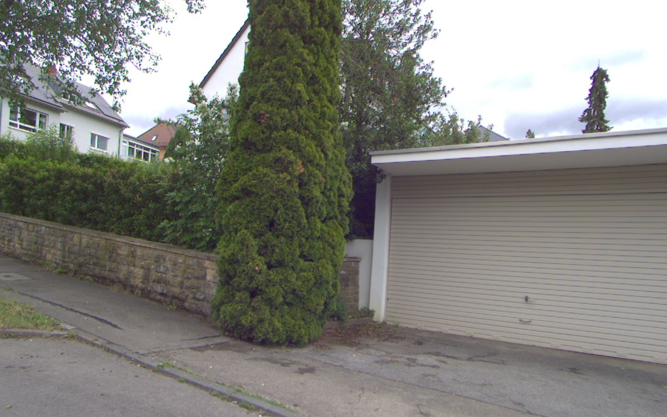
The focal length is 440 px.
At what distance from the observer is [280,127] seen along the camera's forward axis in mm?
6013

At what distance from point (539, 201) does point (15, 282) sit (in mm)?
9300

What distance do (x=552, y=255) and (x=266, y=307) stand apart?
16.6 ft

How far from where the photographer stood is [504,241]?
26.7 ft

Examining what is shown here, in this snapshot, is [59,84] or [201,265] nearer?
[201,265]

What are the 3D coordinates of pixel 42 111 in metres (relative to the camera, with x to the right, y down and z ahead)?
(-22.64, -7.22, 34.80)

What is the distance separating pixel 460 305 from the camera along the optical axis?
8.41 meters

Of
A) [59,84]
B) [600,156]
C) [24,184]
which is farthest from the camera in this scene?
[24,184]

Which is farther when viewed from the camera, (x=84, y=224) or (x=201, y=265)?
(x=84, y=224)

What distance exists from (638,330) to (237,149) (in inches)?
266

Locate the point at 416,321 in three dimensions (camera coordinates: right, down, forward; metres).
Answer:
(1.68, 2.17, 8.80)

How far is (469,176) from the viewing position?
8584 mm

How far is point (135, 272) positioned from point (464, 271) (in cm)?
603

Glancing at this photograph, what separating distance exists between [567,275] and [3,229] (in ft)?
39.8

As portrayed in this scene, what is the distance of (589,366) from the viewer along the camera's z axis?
636cm

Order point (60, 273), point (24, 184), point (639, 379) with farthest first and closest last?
point (24, 184) → point (60, 273) → point (639, 379)

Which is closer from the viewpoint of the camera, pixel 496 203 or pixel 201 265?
pixel 201 265

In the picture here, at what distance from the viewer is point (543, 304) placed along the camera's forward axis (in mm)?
7707

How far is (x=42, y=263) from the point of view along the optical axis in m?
9.32

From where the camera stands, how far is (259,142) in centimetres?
601

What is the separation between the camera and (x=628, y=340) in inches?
277

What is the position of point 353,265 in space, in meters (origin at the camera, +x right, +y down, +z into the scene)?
(0.43, 1.17, 9.42)

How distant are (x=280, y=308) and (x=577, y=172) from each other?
18.0 feet
